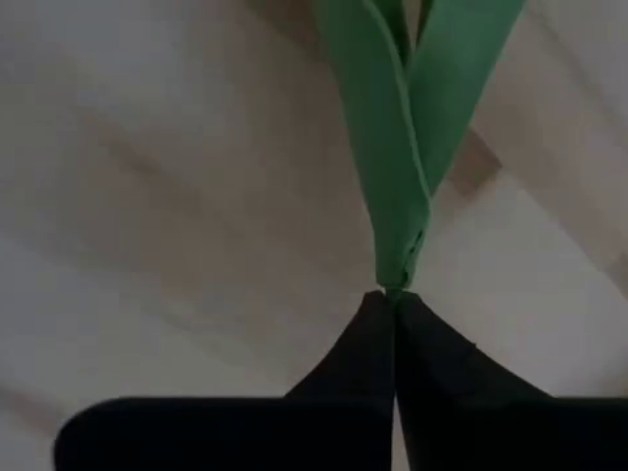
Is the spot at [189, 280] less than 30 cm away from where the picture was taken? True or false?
True
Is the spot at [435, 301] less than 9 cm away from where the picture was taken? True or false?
False
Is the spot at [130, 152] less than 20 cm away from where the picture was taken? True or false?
True
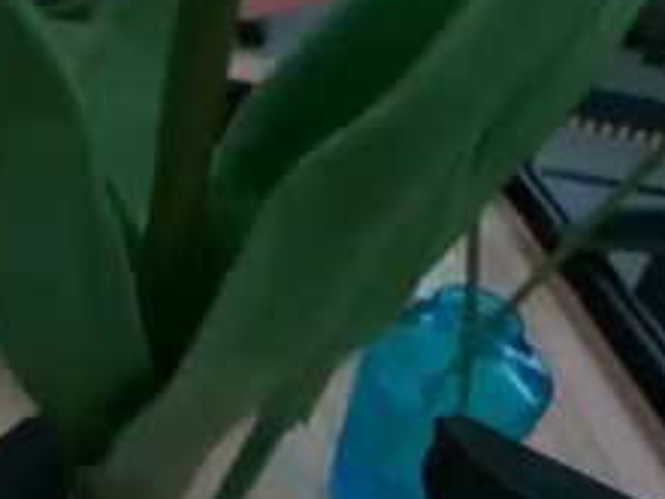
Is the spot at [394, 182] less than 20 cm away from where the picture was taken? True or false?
True
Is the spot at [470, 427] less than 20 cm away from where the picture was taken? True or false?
True
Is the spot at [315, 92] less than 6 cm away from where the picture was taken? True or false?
False
